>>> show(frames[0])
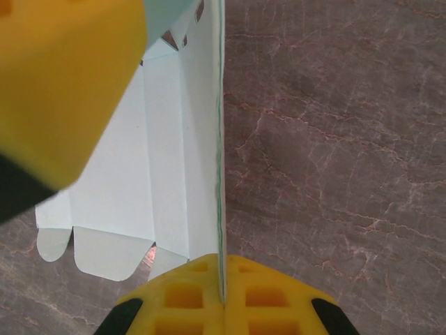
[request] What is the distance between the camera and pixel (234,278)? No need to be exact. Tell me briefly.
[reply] Depth: 8 centimetres.
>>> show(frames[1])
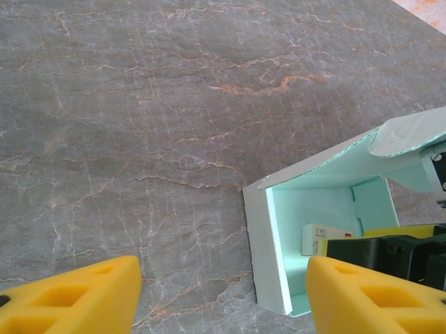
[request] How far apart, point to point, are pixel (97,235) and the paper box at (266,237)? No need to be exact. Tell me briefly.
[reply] Roughly 13 centimetres.
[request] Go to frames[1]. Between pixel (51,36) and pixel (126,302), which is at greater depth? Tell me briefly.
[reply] The more distant is pixel (51,36).
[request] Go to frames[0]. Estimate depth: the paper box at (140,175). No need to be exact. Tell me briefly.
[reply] It's about 25 centimetres away.
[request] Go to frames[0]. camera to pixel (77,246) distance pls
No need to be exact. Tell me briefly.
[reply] That's 26 centimetres.
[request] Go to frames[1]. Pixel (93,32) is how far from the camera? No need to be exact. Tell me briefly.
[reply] 23 centimetres.
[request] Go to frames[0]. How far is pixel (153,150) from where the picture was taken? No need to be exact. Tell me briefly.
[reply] It's 24 centimetres away.
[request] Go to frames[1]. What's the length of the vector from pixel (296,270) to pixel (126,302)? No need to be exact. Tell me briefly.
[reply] ~21 centimetres
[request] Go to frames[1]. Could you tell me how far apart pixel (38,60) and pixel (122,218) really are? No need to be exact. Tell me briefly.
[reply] Just about 14 centimetres.
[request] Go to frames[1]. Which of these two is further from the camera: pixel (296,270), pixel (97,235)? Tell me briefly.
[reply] That would be pixel (296,270).
